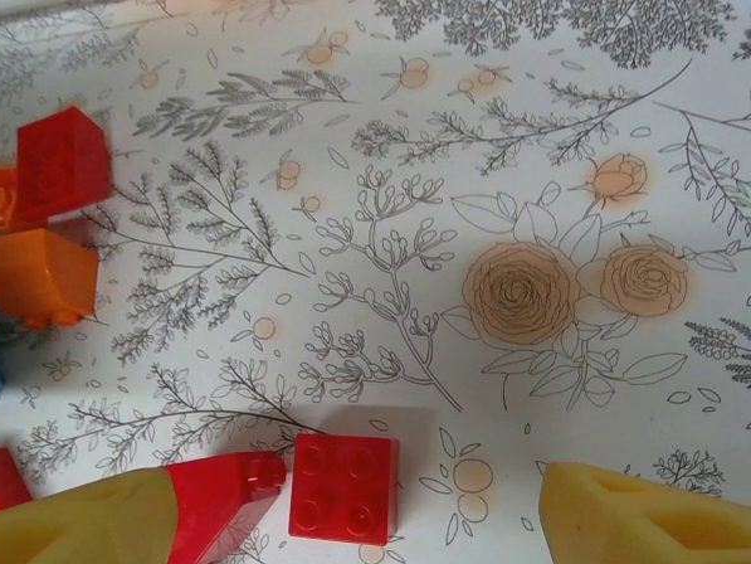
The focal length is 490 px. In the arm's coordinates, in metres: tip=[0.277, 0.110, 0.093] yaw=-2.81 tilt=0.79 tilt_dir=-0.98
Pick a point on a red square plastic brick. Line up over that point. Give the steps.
Red square plastic brick: pixel (344, 475)
Spot straight below the gripper: (413, 477)
Error right in the image ≈ -0.019 m
Error up in the image ≈ 0.001 m
Image right, in the arm's axes = (cos(yaw), sin(yaw)) = (cos(-2.81), sin(-2.81)) = (-0.946, -0.326)
Image up, in the arm's axes = (-sin(yaw), cos(yaw)) = (0.326, -0.946)
Move = error right × image right + error up × image up = -0.019 × (-0.946, -0.326) + 0.001 × (0.326, -0.946) = (0.018, 0.005) m
Target = tip + move = (0.277, 0.110) + (0.018, 0.005) = (0.295, 0.115) m
Length of the move = √(0.018² + 0.005²) = 0.019 m
Lined up before the move (within 0.02 m)? 0.019 < 0.02, so yes
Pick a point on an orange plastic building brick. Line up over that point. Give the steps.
Orange plastic building brick: pixel (39, 276)
Spot straight below the gripper: (413, 477)
Error right in the image ≈ -0.141 m
Error up in the image ≈ 0.076 m
Image right, in the arm's axes = (cos(yaw), sin(yaw)) = (cos(-2.81), sin(-2.81)) = (-0.946, -0.326)
Image up, in the arm's axes = (-sin(yaw), cos(yaw)) = (0.326, -0.946)
Move = error right × image right + error up × image up = -0.141 × (-0.946, -0.326) + 0.076 × (0.326, -0.946) = (0.158, -0.026) m
Target = tip + move = (0.277, 0.110) + (0.158, -0.026) = (0.435, 0.084) m
Length of the move = √(0.158² + (-0.026)²) = 0.160 m
Lined up before the move (within 0.02 m)? 0.160 ≥ 0.02, so no
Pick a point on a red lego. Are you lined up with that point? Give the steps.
Red lego: pixel (227, 491)
Spot straight below the gripper: (413, 477)
Error right in the image ≈ -0.052 m
Error up in the image ≈ -0.003 m
Image right, in the arm's axes = (cos(yaw), sin(yaw)) = (cos(-2.81), sin(-2.81)) = (-0.946, -0.326)
Image up, in the arm's axes = (-sin(yaw), cos(yaw)) = (0.326, -0.946)
Move = error right × image right + error up × image up = -0.052 × (-0.946, -0.326) + (-0.003) × (0.326, -0.946) = (0.048, 0.020) m
Target = tip + move = (0.277, 0.110) + (0.048, 0.020) = (0.325, 0.130) m
Length of the move = √(0.048² + 0.020²) = 0.052 m
Lined up (within 0.02 m)? 0.052 ≥ 0.02, so no
